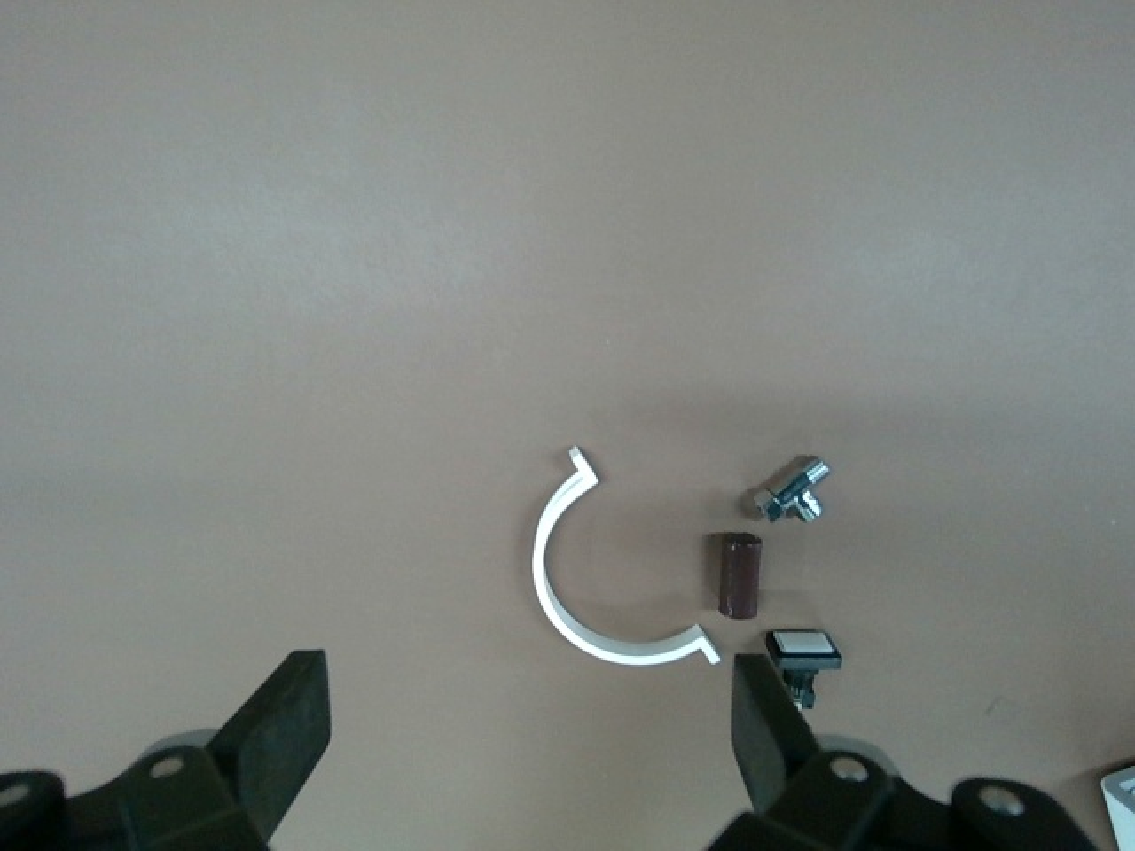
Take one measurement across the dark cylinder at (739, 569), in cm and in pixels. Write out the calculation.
Real span ~ 6.4 cm
Endpoints: (737, 618), (742, 535)
Apparent span = sqrt((742 - 737)**2 + (618 - 535)**2) = 83 px
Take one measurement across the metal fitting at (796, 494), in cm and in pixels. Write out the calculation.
Real span ~ 5.9 cm
Endpoints: (766, 517), (829, 471)
Apparent span = sqrt((829 - 766)**2 + (517 - 471)**2) = 78 px
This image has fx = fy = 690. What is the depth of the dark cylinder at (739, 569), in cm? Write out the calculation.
Depth = focal length * real span / apparent span = 690 * 6.4 / 83 = 53.2 cm
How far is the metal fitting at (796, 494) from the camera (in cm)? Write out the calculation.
Depth = focal length * real span / apparent span = 690 * 5.9 / 78 = 52.2 cm
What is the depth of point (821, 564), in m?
0.544
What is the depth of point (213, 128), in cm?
48.2
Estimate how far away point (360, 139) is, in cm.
48.5
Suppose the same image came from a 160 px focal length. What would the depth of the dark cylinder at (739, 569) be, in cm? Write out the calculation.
Depth = focal length * real span / apparent span = 160 * 6.4 / 83 = 12.3 cm
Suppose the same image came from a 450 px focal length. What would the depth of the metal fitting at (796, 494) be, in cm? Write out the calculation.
Depth = focal length * real span / apparent span = 450 * 5.9 / 78 = 34.0 cm
